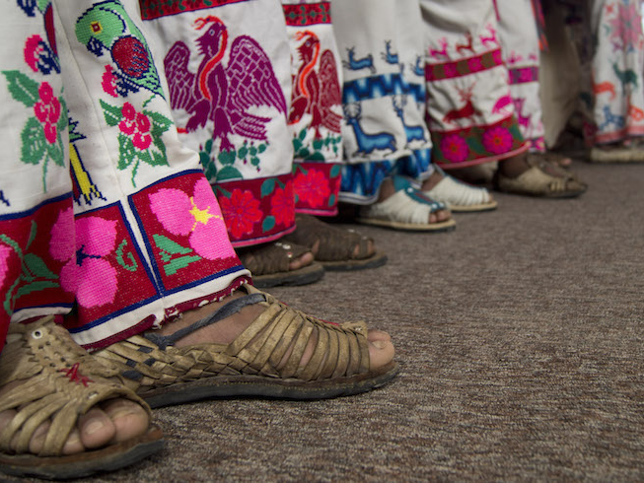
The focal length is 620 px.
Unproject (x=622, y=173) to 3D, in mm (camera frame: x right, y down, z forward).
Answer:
(982, -221, 2039)

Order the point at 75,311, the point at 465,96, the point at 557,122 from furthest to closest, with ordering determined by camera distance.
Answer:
the point at 557,122, the point at 465,96, the point at 75,311

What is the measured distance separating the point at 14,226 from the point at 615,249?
0.98 metres

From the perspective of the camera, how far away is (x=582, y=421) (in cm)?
53

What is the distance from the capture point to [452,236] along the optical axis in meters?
1.29

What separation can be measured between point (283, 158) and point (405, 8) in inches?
25.6

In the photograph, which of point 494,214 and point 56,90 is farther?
point 494,214

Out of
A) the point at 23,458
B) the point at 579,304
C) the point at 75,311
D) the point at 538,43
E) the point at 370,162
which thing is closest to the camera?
the point at 23,458

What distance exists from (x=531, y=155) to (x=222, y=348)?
1.45m

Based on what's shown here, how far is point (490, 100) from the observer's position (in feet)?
5.32

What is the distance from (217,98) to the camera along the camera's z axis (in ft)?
2.93

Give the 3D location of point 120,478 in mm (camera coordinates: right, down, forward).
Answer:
(-151, 178, 467)

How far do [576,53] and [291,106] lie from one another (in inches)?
79.5

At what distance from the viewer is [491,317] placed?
791mm

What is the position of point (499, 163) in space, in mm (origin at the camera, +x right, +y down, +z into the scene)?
(516, -228, 1814)

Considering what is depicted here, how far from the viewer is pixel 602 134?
2.35 metres

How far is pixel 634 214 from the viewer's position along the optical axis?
55.1 inches

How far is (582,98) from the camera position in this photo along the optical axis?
8.38ft

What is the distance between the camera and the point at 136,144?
0.57m

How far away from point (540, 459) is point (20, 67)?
0.50 meters

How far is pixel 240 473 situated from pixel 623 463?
285 mm

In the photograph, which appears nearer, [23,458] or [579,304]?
[23,458]

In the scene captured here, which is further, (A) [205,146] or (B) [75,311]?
(A) [205,146]
